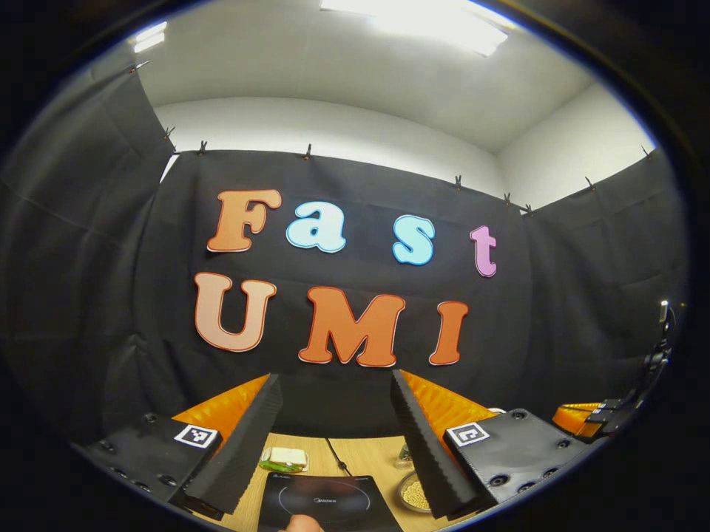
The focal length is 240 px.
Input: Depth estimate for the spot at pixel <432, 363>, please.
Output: 803 millimetres
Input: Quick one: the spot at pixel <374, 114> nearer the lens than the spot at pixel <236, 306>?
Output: no
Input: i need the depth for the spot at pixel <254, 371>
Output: 689 millimetres
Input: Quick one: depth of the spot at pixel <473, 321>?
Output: 879 millimetres
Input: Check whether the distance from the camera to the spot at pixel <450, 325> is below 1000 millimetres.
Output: yes
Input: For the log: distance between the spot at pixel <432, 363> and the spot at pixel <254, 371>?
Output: 652 millimetres
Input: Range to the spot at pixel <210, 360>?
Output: 665 millimetres
